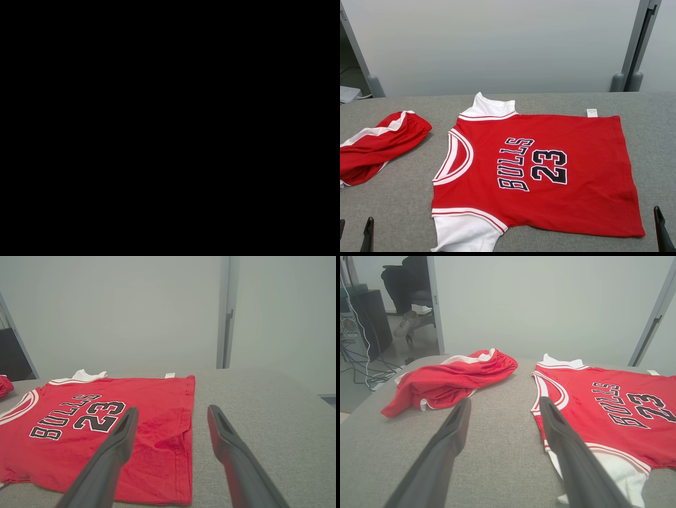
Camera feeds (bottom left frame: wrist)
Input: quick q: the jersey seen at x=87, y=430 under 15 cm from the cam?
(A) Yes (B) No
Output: B
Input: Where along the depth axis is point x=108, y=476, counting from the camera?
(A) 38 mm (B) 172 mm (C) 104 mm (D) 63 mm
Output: D
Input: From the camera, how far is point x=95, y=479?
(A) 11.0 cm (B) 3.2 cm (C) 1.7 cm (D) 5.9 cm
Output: D
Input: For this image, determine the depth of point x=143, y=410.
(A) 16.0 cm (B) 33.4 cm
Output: B
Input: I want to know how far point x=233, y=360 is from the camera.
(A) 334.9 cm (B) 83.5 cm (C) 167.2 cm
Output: B
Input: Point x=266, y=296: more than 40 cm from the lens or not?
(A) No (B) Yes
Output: B
